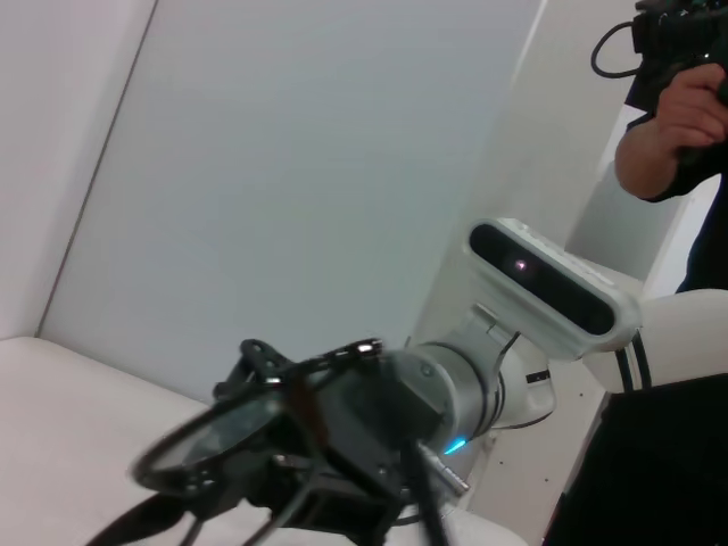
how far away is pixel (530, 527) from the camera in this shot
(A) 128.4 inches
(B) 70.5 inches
B
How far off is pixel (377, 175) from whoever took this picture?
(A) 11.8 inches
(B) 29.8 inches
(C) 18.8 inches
B
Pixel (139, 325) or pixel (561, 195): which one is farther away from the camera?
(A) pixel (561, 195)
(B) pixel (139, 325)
A
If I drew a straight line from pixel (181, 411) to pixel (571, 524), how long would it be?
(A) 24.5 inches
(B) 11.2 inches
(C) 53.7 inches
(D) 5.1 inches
A
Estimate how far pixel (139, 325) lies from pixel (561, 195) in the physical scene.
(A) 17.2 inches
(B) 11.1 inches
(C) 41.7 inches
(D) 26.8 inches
C
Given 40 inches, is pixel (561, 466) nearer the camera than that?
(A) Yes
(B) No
B
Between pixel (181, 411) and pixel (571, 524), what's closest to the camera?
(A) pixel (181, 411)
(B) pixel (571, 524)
A
